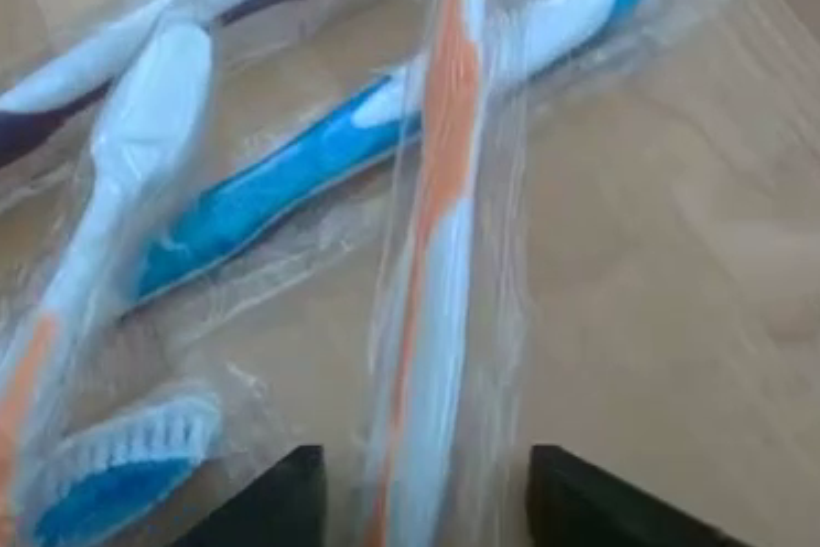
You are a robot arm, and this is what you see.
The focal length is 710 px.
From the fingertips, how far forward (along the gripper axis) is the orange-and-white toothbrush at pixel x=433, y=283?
Something like 0.6 centimeters.
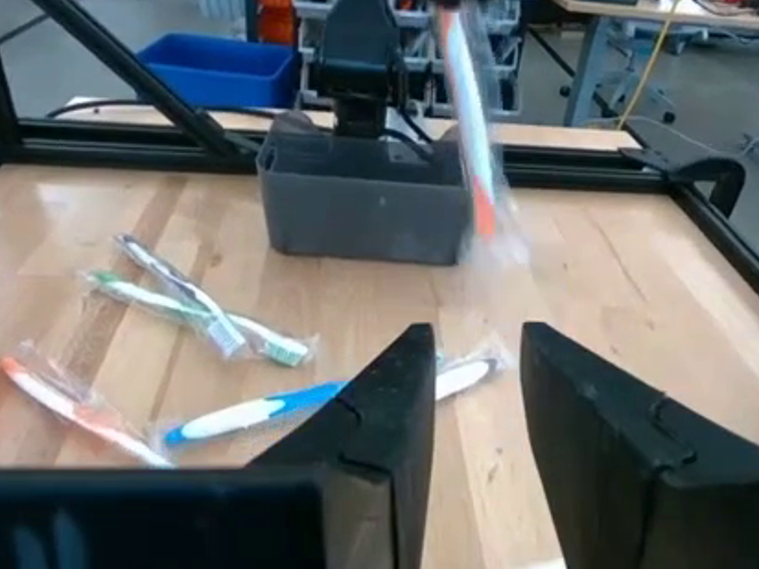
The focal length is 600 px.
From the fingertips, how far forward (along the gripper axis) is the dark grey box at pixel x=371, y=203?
Something like 37.0 centimeters.
